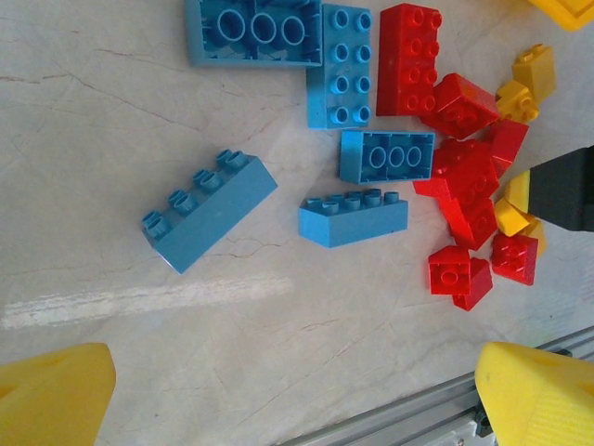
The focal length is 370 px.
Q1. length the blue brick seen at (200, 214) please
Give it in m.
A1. About 0.062 m, I think.

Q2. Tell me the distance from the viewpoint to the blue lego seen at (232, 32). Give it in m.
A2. Somewhere near 0.168 m.

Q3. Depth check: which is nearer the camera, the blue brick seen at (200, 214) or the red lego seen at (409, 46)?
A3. The blue brick is nearer the lens.

